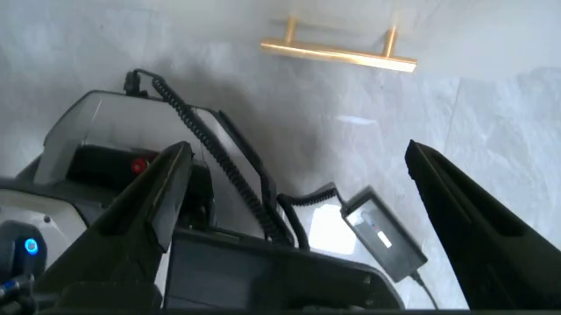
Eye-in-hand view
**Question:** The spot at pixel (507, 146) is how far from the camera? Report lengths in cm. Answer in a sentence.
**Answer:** Seen from the camera, the spot at pixel (507, 146) lies at a depth of 69.0 cm.

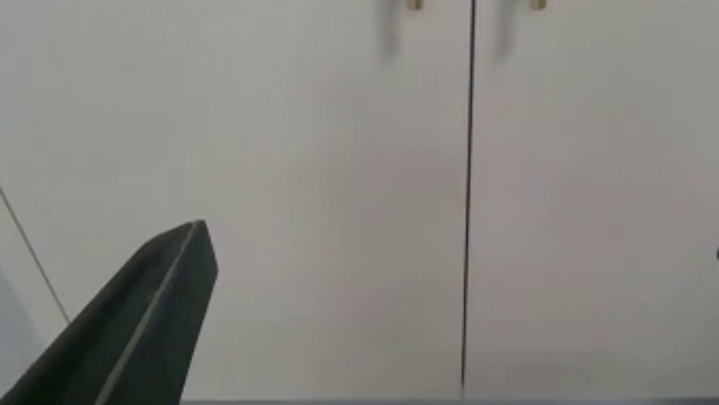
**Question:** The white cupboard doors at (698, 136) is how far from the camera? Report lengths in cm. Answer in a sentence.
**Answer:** Seen from the camera, the white cupboard doors at (698, 136) lies at a depth of 53.9 cm.

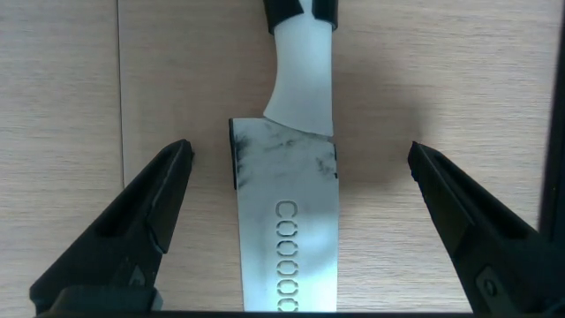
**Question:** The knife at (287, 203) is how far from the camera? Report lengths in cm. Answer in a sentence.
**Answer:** Seen from the camera, the knife at (287, 203) lies at a depth of 12.5 cm.

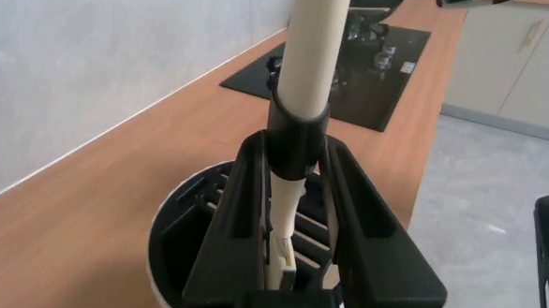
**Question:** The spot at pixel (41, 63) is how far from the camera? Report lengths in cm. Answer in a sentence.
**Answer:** Seen from the camera, the spot at pixel (41, 63) lies at a depth of 51.1 cm.

